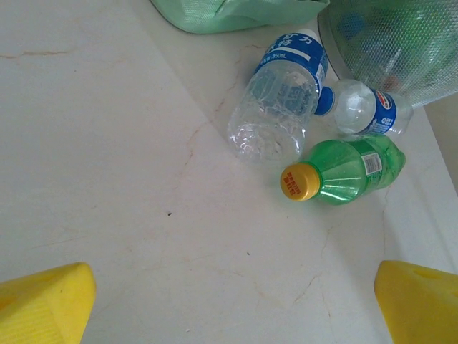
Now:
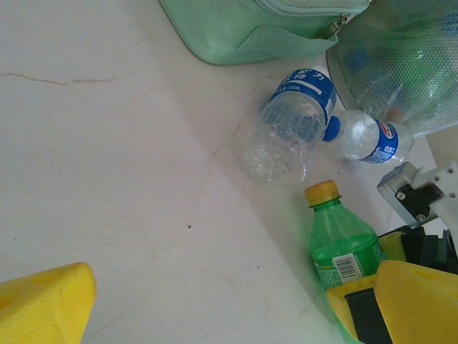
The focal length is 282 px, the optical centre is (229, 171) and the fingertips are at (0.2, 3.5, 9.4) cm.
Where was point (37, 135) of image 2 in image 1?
out of view
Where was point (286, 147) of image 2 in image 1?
[274, 123]
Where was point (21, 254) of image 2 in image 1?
out of view
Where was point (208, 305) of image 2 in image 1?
[194, 297]
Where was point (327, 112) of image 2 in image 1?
[318, 80]
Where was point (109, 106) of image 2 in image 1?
[68, 82]
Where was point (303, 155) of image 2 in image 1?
[294, 130]
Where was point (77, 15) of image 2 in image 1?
out of view
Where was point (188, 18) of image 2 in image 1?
out of view
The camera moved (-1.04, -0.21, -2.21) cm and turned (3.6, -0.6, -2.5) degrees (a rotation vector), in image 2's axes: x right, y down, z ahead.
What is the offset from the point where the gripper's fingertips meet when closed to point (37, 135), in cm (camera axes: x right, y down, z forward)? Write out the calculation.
Match in image 1: out of view, so can't triangulate
Depth by eye ≈ 17.4 cm
Right of the camera ≈ -12.0 cm
Down from the camera ≈ -2.3 cm
From the fingertips = (right, down, depth) − fingertips = (-12.0, -2.3, 17.4) − (0.2, 3.5, 9.4) = (-12.2, -5.8, 8.0) cm
Between the fingers? no
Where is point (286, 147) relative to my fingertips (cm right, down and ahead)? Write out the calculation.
Match in image 1: (274, 123)
Lens distortion: small
Corrected for the turn = (274, 123) rotated by (-3.6, 0.6, 2.5) degrees = (278, 143)
Parallax in x = 278 − 286 = -8 px, too small to triangulate
Depth by eye ≈ 22.4 cm
Right of the camera = (x − centre x) × depth ÷ focal length = (286 − 229) × 22.4 ÷ 282 = 4.5 cm
Down from the camera = (y − centre y) × depth ÷ focal length = (147 − 171) × 22.4 ÷ 282 = -1.9 cm
From the fingertips = (right, down, depth) − fingertips = (4.5, -1.9, 22.4) − (0.2, 3.5, 9.4) = (4.3, -5.4, 13.0) cm
Between the fingers? no
